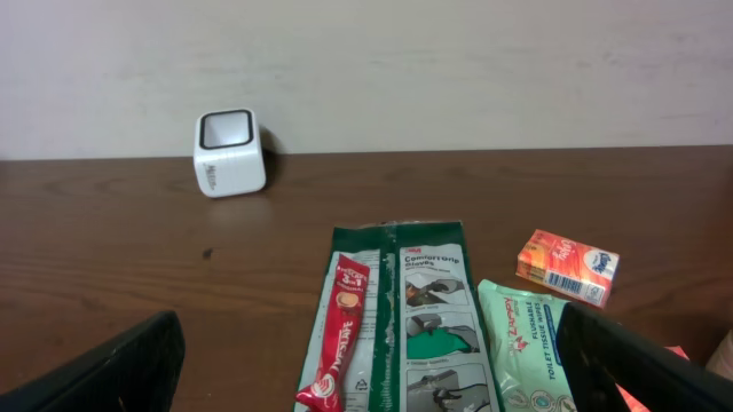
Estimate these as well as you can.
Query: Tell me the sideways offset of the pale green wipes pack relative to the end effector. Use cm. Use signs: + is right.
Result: 11.7
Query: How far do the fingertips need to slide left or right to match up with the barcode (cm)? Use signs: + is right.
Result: 17.1
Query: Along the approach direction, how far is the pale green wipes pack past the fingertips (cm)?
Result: 14.3
